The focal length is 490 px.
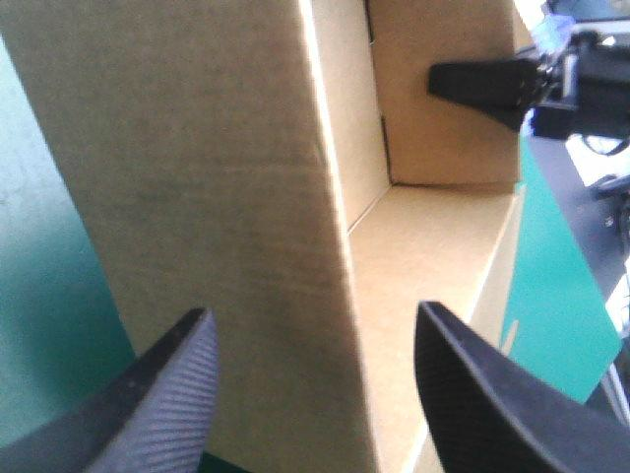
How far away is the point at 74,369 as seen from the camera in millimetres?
301

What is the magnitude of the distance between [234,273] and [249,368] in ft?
0.11

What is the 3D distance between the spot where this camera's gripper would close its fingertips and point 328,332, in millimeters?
5

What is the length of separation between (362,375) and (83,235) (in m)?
0.26

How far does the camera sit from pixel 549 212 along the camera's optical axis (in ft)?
2.59

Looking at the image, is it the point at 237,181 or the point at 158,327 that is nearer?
the point at 237,181

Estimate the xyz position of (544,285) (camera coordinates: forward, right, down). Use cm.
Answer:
(71.4, 34.0, 10.6)

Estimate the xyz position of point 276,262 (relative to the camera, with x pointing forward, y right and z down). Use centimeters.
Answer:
(12.4, -0.9, 1.3)

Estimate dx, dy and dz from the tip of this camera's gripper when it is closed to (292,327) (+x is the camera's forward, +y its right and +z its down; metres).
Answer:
(0.010, -0.006, -0.001)

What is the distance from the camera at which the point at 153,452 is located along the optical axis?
0.249 ft

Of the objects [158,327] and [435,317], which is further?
[158,327]

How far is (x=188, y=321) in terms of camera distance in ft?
0.34

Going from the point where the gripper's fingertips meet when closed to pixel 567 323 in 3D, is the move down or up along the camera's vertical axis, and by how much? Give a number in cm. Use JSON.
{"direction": "down", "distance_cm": 13.3}

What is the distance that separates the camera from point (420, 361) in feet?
0.37

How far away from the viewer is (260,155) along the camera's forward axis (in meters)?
0.11

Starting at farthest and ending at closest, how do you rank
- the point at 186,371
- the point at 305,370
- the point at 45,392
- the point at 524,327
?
the point at 524,327
the point at 45,392
the point at 305,370
the point at 186,371

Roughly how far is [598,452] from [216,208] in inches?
3.74

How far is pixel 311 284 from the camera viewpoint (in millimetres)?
120

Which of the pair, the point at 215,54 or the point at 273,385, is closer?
the point at 215,54

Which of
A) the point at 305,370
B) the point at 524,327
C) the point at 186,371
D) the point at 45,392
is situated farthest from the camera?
the point at 524,327

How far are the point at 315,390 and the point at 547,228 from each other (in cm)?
73.3

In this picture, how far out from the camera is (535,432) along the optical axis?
6.7 centimetres

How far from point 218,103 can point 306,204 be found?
0.101ft

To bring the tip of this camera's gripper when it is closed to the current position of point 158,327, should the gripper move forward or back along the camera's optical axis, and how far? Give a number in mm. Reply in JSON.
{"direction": "forward", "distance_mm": 50}

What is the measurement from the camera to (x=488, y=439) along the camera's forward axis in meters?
0.08

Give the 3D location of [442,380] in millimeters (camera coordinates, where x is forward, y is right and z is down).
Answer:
(98, 26, 34)

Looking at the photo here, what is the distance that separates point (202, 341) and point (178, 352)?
1.1 centimetres
